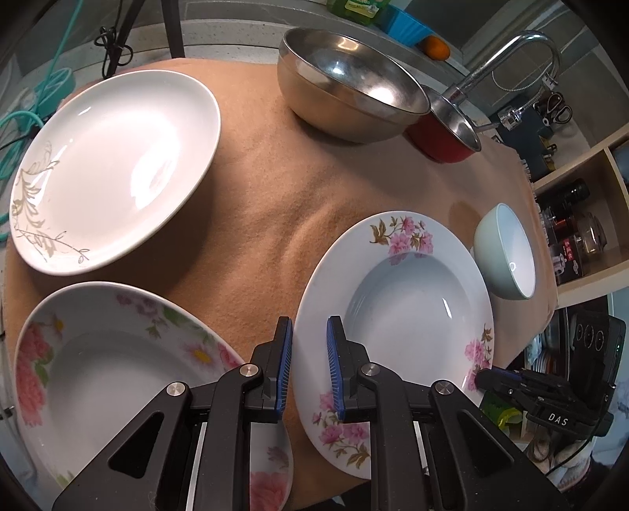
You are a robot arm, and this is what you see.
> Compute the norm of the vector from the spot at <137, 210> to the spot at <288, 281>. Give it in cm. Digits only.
10.6
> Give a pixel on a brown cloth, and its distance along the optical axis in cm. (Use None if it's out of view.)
<267, 212>, 15.4 cm
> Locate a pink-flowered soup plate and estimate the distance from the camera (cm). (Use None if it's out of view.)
<397, 311>, 15.0 cm
